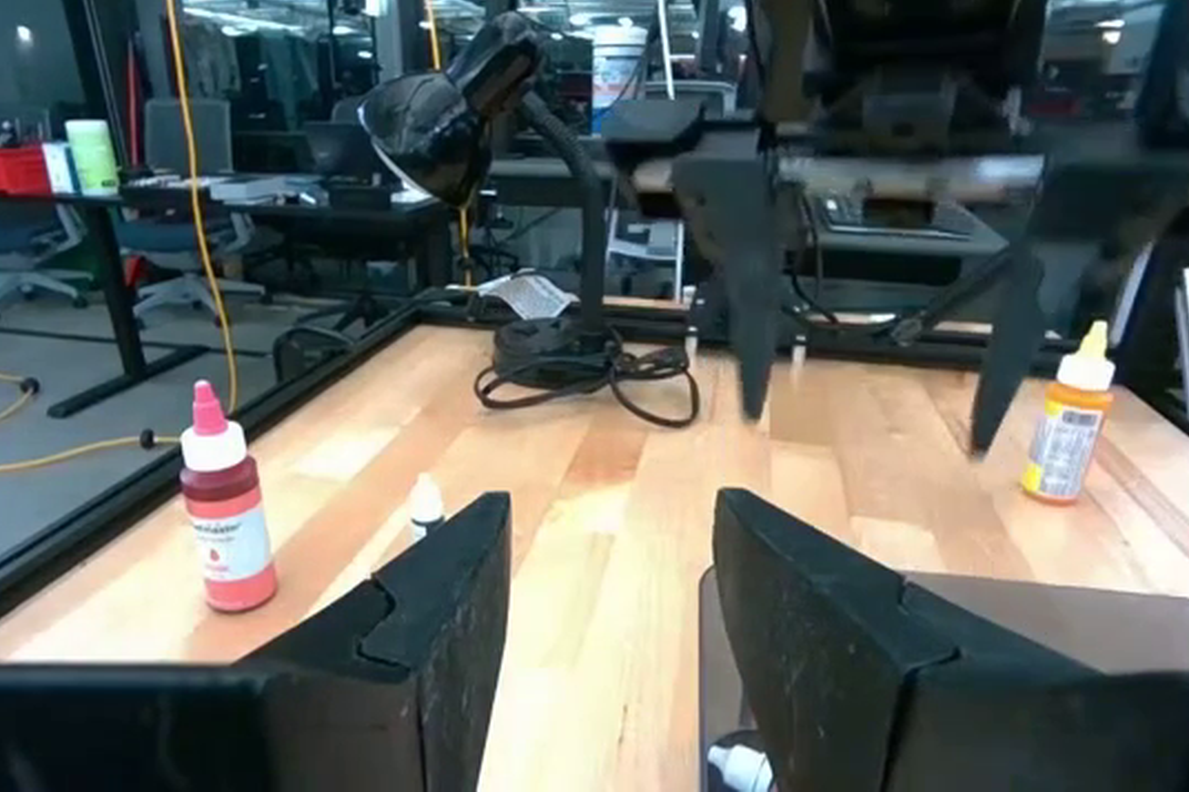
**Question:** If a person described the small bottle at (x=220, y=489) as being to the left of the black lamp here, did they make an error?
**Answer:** No.

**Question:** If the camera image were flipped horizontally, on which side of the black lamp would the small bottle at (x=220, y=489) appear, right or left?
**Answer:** Right.

